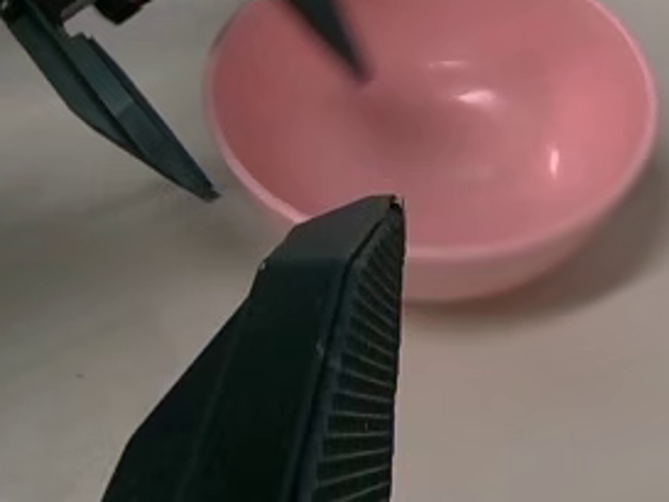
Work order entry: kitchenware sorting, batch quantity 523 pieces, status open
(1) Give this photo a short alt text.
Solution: Dark gripper fingers near a pink bowl
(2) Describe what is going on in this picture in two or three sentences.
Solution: A shiny pink bowl sits on a pale, plain surface. Dark gripper fingers reach in from the bottom and the top left, and one dark tip at the top extends over the bowl.
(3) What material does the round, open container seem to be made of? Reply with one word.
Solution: Plastic
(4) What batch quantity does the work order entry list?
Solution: 523 pieces
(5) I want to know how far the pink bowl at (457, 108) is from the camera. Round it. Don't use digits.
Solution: thirty-four centimetres
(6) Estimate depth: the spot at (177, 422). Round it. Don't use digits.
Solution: seven centimetres
